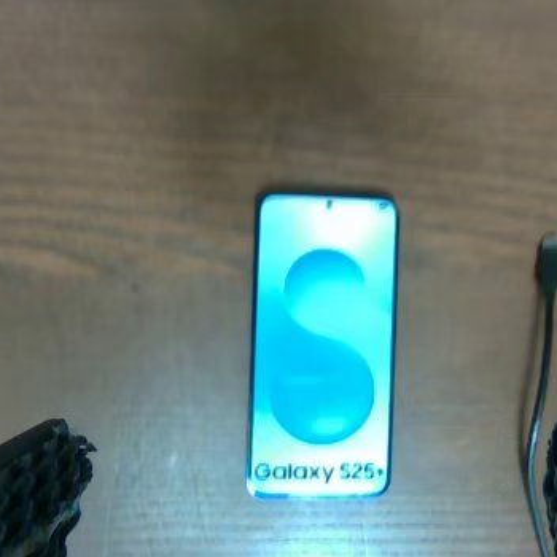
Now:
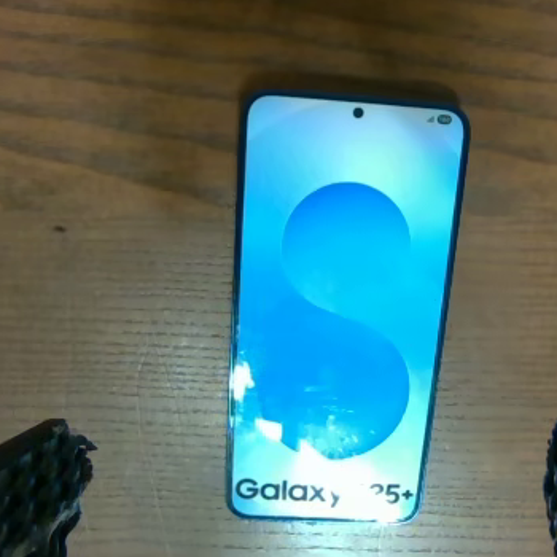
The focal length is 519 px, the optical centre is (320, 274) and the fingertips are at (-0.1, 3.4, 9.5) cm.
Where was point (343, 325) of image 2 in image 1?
[326, 343]
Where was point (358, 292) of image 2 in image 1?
[335, 320]
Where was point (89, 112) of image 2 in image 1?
[159, 211]
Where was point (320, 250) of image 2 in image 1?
[309, 293]
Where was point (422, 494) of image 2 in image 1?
[391, 471]
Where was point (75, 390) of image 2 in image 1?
[138, 402]
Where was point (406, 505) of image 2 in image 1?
[380, 480]
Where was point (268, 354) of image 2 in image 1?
[276, 366]
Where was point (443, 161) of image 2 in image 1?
[384, 234]
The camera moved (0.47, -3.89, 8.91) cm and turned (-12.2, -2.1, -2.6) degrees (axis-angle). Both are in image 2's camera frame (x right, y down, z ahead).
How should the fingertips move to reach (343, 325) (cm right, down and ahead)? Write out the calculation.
Same point in image 1: (326, 343)
Lens distortion: small
With the camera's turn undone = (326, 343) rotated by (12.2, 2.1, 2.6) degrees = (344, 233)
Disparity in y = 233 - 325 = -92 px
Pixels from centre = 233 - 274 = -41 px
Depth = (focal length · move down - pixels from centre · move ahead) / disparity = (519 · (-3.89) - (-41) · 8.91) / (-92) = (-2018.91 - (-365.31)) / (-92) = -1653.6 / (-92) = 18.0 cm
Right of the camera = (x - centre x) · depth / focal length = (343 - 320) · 18.0 / 519 = 0.8 cm
Down from the camera = (y - centre y) · depth / focal length = (325 - 274) · 18.0 / 519 = 1.8 cm
From the fingertips = (right, down, depth) - fingertips = (0.8, 1.8, 18.0) - (-0.1, 3.4, 9.5) = (0.9, -1.6, 8.5) cm
Would closing now pinch that exact spot? no
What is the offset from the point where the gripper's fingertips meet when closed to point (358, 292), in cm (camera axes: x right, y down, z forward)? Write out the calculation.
Same point in image 1: (335, 320)
Lens distortion: small
With the camera's turn undone = (335, 320) rotated by (12.2, 2.1, 2.6) degrees = (355, 210)
Disparity in y = 210 - 292 = -82 px
Pixels from centre = 210 - 274 = -64 px
Depth = (focal length · move down - pixels from centre · move ahead) / disparity = (519 · (-3.89) - (-64) · 8.91) / (-82) = (-2018.91 - (-570.24)) / (-82) = -1448.67 / (-82) = 17.7 cm
Right of the camera = (x - centre x) · depth / focal length = (358 - 320) · 17.7 / 519 = 1.3 cm
Down from the camera = (y - centre y) · depth / focal length = (292 - 274) · 17.7 / 519 = 0.6 cm
From the fingertips = (right, down, depth) - fingertips = (1.3, 0.6, 17.7) - (-0.1, 3.4, 9.5) = (1.4, -2.8, 8.2) cm
Would closing now pinch that exact spot? no
